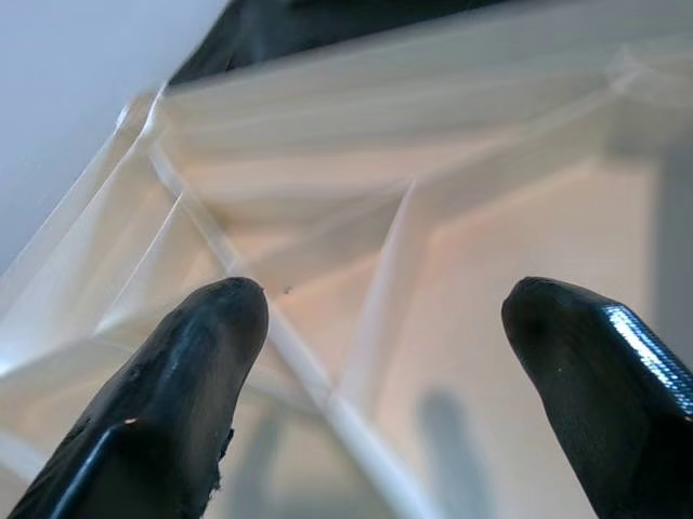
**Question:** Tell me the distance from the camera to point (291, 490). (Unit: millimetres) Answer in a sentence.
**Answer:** The distance from the camera to point (291, 490) is 139 millimetres.

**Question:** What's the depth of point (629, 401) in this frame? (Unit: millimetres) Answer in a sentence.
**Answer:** From the lens, point (629, 401) is about 62 millimetres away.

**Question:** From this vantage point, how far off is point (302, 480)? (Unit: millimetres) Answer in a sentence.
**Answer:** From where the picture was taken, point (302, 480) is about 139 millimetres away.

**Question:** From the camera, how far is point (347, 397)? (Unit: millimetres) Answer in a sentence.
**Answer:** The camera depth at point (347, 397) is 148 millimetres.

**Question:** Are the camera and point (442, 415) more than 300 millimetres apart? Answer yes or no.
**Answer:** no

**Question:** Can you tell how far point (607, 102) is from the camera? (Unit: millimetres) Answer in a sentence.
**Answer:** Seen from the camera, point (607, 102) lies at a depth of 155 millimetres.

